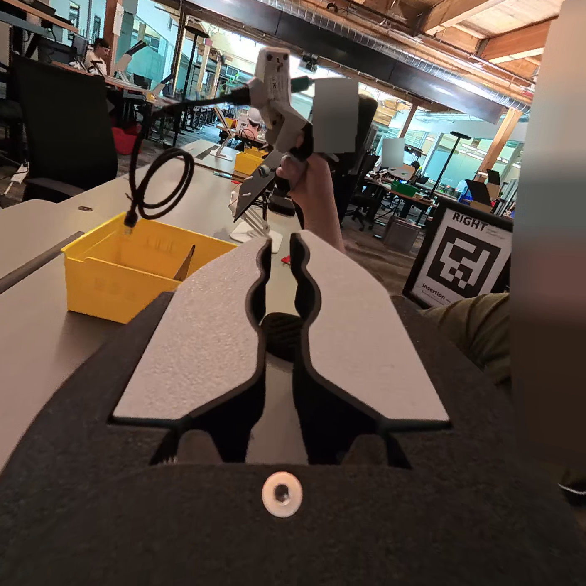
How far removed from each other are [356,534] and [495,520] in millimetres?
20

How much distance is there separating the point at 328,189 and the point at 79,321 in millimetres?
414

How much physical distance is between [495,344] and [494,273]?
39.7 cm

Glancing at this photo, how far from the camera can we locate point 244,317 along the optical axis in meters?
0.087

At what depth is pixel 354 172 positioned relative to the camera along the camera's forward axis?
1976 millimetres

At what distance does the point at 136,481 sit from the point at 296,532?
0.97 inches

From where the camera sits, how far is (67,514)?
50 millimetres

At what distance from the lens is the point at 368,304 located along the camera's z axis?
0.093m

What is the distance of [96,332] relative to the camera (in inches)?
19.00

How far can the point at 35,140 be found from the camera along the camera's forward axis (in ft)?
3.784

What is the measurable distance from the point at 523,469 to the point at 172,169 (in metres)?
1.826

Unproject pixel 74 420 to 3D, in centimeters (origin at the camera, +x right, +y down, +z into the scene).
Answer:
(-4.1, 2.3, 6.4)

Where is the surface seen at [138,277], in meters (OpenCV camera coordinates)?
(-0.217, -0.027, 0.465)

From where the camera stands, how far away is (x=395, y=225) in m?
4.452

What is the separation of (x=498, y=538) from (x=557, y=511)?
15mm

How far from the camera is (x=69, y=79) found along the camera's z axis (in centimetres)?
124.3

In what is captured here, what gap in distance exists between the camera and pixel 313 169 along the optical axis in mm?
484

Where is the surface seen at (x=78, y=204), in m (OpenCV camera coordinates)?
(-0.597, -0.254, 0.898)
